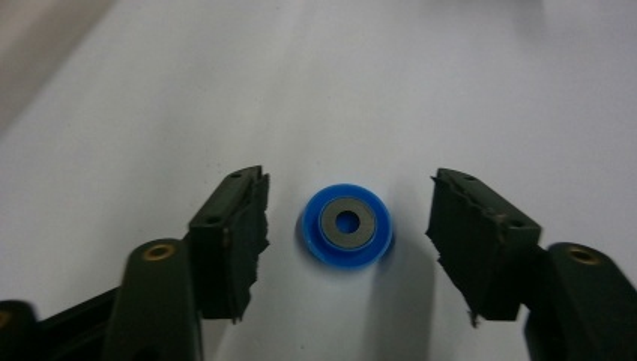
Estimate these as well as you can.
farther from camera: the small blue wheel seen at 346,226 or the point at 489,83? point at 489,83
I need to know: is the point at 8,211 nearer the camera than the point at 138,36 is? True or false? true
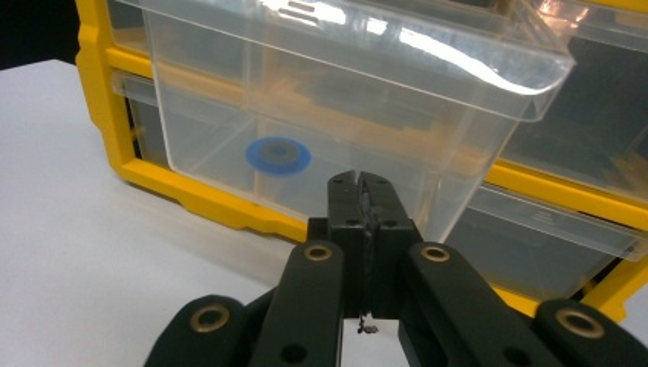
farther from camera: the point at 540,193 or the point at 306,268? point at 540,193
I need to know: is the point at 208,141 nearer the camera than the point at 621,294 is? True or false? true
